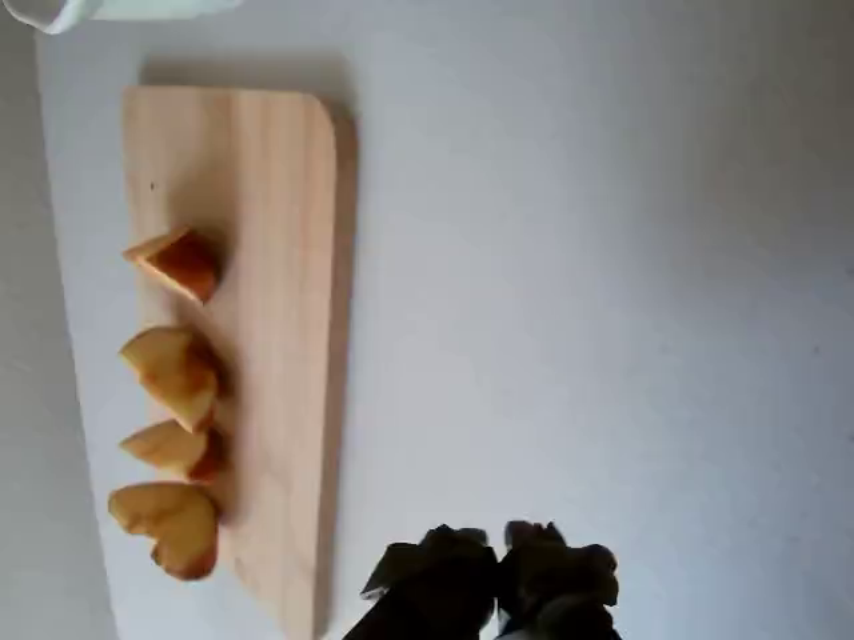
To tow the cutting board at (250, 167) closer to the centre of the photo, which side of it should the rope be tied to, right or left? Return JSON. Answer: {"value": "right"}
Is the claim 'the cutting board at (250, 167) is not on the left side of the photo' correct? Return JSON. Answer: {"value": "no"}
